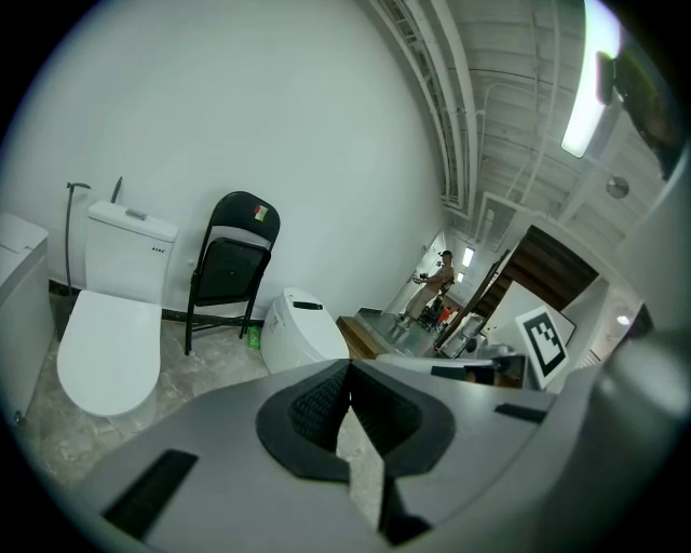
Out of the point at (334, 218) and the point at (403, 187), which one is the farther away?
Answer:
point at (403, 187)
In three-dimensional space, how far apart are the point at (433, 253) and the chair @ (229, 266) (metres)? Just the number.
Answer:
3.61
